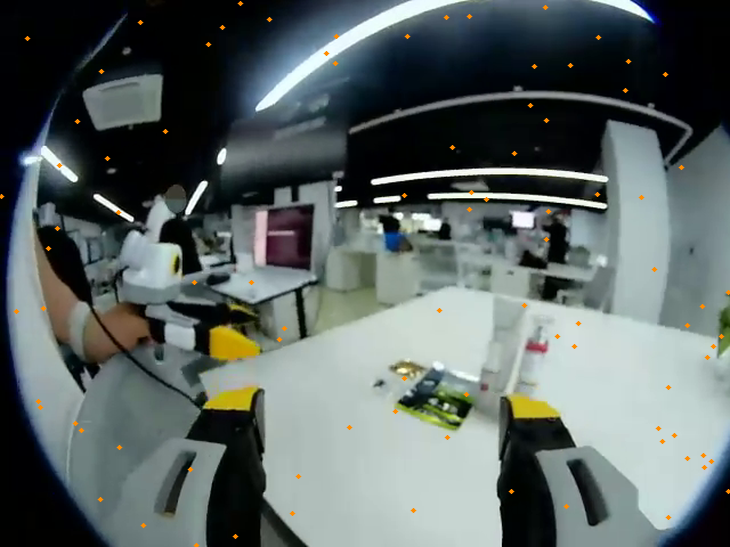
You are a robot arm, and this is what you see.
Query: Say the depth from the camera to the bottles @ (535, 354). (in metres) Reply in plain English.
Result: About 0.28 m from the camera.
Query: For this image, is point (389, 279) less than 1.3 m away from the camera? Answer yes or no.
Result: no
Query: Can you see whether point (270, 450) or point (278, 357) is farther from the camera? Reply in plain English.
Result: Point (278, 357), I'd say.
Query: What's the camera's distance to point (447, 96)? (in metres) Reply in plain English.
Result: That's 2.16 m.
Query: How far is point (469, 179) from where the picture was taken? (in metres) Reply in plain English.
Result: Roughly 4.84 m from the viewpoint.
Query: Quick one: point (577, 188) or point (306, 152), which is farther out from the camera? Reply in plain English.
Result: Looks like point (577, 188).
